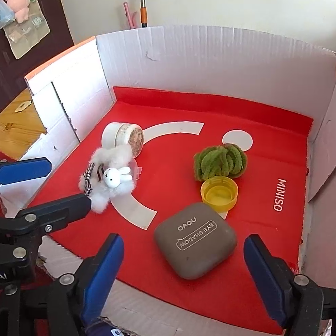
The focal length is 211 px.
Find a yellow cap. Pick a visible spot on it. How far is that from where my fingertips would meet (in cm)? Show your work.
Where the fingertips would meet: at (184, 240), depth ≈ 12.9 cm
Yellow cap: at (218, 194), depth ≈ 17.2 cm
Ahead = object depth - fingertip depth = 17.2 - 12.9 = 4.3 cm
Right of the fingertips ≈ 2.9 cm
Down from the fingertips ≈ -2.7 cm
Total distance = sqrt(ahead^2 + right^2 + down^2) = sqrt(4.3^2 + 2.9^2 + (-2.7)^2) = 5.8 cm
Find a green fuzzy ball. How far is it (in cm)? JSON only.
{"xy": [220, 163], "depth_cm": 17.0}
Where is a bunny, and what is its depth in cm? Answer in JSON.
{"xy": [110, 177], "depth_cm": 15.7}
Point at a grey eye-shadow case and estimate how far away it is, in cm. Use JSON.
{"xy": [194, 239], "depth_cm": 13.5}
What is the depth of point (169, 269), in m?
0.143
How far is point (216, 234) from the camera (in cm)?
13.5
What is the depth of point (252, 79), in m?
0.189
